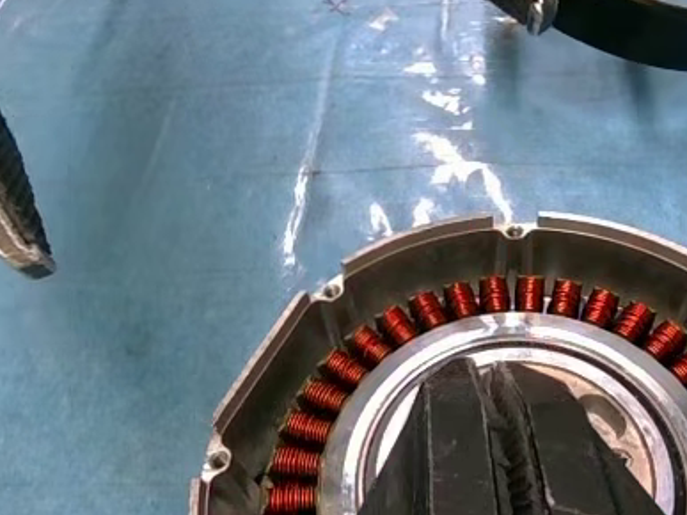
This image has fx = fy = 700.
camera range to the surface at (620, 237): 12.0 centimeters
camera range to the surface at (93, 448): 14.4 centimeters
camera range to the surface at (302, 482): 11.0 centimeters
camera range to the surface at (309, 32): 22.6 centimeters
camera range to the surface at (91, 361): 15.8 centimeters
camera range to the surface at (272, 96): 20.8 centimeters
